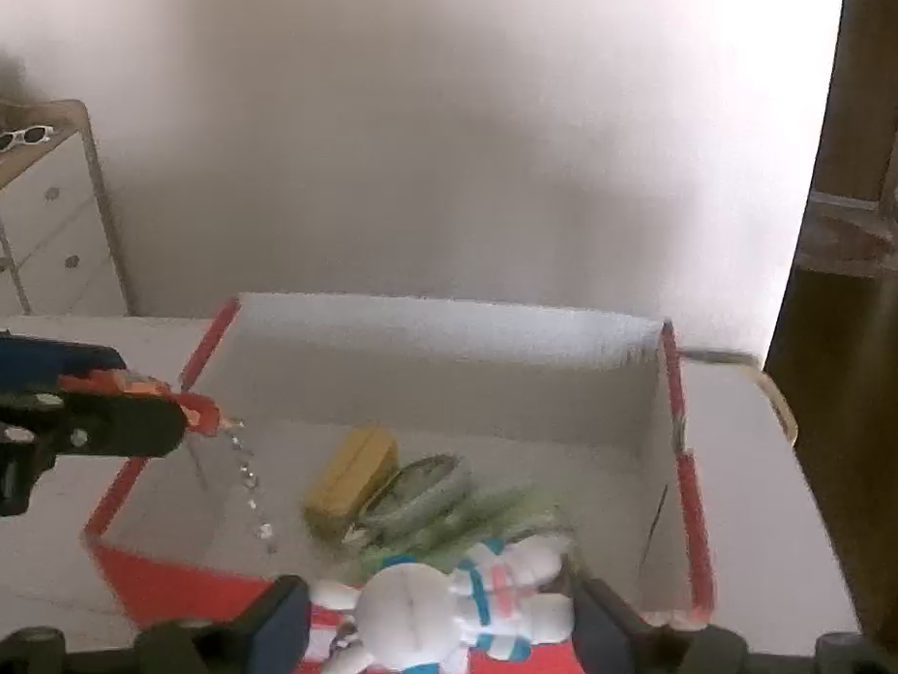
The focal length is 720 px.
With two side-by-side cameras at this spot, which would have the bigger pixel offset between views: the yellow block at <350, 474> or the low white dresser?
The yellow block.
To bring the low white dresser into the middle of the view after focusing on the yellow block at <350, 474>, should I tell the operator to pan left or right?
Left.
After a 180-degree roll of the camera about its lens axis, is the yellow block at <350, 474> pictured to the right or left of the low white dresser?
Left.
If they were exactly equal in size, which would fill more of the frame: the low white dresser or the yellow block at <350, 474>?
The yellow block.
